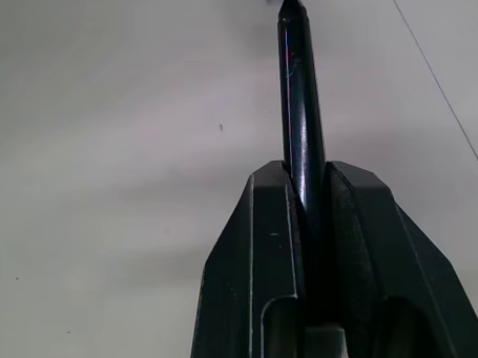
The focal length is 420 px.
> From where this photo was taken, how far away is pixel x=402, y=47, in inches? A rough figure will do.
about 10 in
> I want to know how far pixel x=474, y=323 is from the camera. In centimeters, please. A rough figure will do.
about 6 cm
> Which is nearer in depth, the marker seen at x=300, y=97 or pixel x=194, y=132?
the marker seen at x=300, y=97
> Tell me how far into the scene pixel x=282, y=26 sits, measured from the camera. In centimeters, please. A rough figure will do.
about 11 cm
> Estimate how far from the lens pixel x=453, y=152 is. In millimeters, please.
about 226 mm
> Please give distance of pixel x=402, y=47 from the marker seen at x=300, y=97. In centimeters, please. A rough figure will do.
about 19 cm
